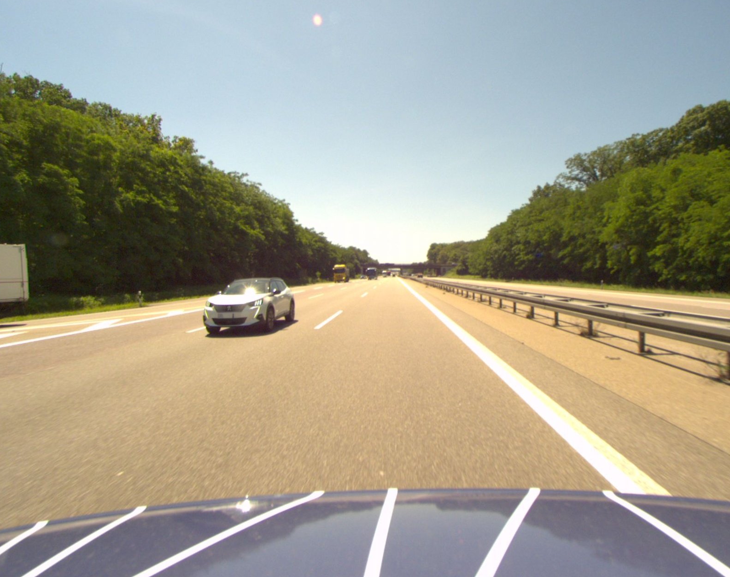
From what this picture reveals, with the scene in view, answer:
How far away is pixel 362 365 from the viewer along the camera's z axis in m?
7.69

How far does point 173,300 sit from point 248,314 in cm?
2622

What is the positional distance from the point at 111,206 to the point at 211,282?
1854 centimetres

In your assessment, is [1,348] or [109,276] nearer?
[1,348]

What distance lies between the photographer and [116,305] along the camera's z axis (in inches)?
1143

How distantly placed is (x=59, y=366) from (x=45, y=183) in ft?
85.0

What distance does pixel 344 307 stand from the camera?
2109 centimetres

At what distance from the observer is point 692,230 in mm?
36114

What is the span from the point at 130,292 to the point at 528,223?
6342 cm

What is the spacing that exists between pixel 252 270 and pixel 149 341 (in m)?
53.6

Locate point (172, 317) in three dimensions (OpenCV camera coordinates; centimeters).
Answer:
(-837, 126, 1919)

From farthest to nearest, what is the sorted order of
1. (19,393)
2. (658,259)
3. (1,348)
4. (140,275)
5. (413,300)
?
(658,259)
(140,275)
(413,300)
(1,348)
(19,393)

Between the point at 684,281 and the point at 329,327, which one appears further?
the point at 684,281

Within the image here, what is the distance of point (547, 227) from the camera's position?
220 feet

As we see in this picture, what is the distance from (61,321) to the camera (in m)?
20.6

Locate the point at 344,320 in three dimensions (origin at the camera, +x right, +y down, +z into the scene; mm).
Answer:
(-650, 1148, 15162)

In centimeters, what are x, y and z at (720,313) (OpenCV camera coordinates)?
(1449, 103, 1605)

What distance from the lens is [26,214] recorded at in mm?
33969

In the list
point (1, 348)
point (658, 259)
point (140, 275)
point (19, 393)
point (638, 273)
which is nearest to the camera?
point (19, 393)

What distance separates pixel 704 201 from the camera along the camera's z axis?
3597cm

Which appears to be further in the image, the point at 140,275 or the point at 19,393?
the point at 140,275

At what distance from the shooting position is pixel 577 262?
65.8 metres

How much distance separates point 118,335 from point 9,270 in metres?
8.34
